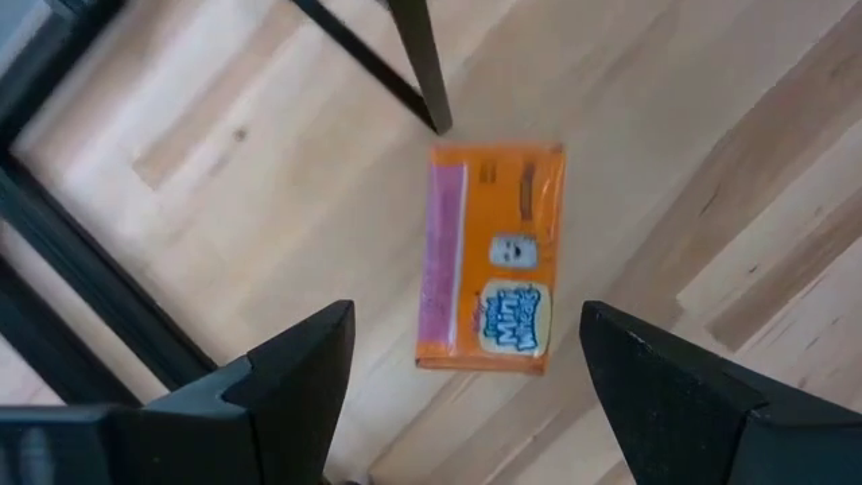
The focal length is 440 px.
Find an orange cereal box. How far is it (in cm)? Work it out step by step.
Position in the image: (492, 256)
Edges: (482, 369), (499, 146)
Apparent span = √((499 − 482)² + (369 − 146)²) = 224 px
Real span ≈ 6.7 cm
Distance from the camera = focal length × real span / apparent span = 440 × 6.7 / 224 = 13.2 cm
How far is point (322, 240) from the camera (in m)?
0.263
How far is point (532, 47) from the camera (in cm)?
24.7
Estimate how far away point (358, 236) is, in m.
0.260
